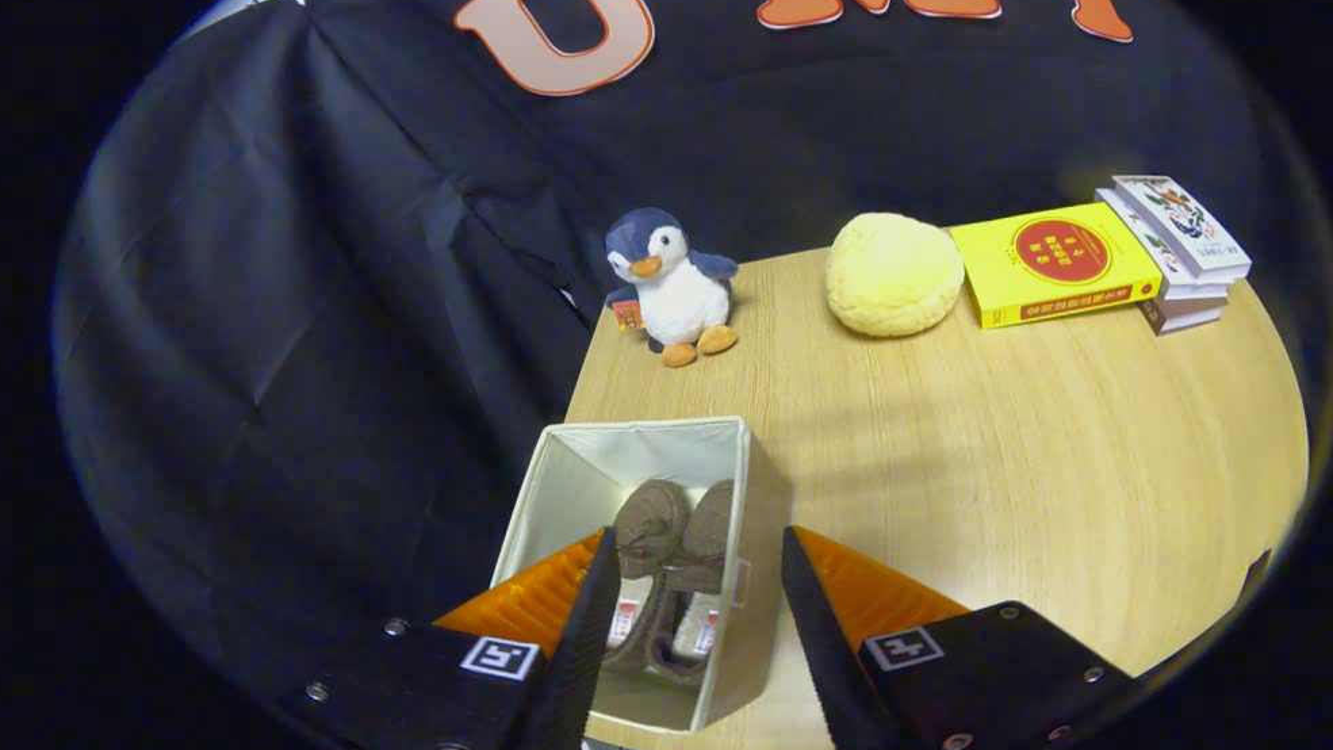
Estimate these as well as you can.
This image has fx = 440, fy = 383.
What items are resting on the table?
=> A plush penguin, a round pale yellow object, a yellow book, a stack of other books, and a cream bin holding brown shoes.
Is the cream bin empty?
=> No, there are shoes in it.
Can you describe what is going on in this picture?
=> A two-fingered gripper is held over a light wooden table, just above an open cream bin with a pair of brown shoes in it. Farther back on the table are a penguin soft toy, a round pale yellow object and some books. Dark cloth hangs behind, with orange cut-out letters partly visible at the top.
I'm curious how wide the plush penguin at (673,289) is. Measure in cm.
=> 15.1 cm.
